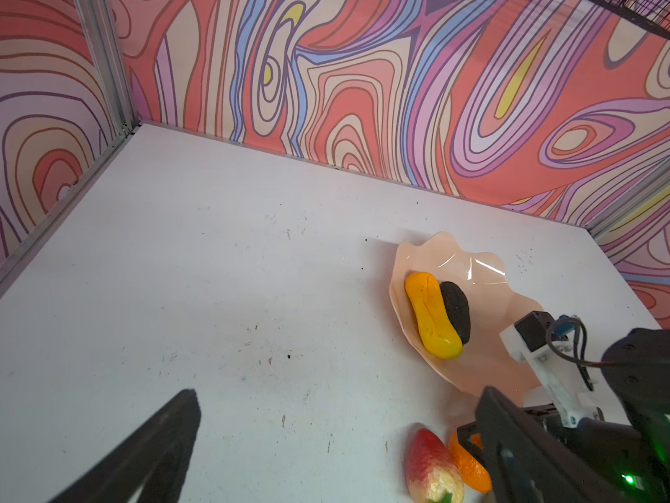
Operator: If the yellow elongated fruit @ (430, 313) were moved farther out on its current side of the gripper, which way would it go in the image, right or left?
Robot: right
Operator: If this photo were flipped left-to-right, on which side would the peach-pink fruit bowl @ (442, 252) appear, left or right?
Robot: left
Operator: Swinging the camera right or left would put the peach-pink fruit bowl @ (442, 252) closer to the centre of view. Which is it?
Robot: right
